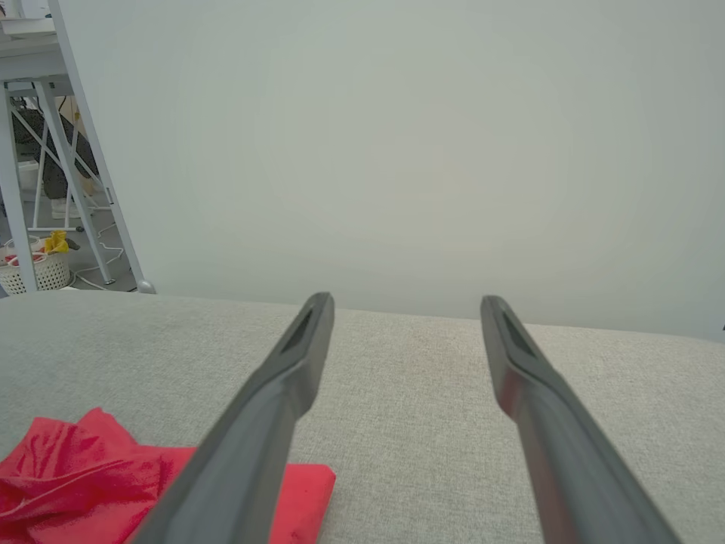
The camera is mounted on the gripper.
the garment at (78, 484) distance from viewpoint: 21.8 centimeters.
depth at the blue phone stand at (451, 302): Not in this picture.
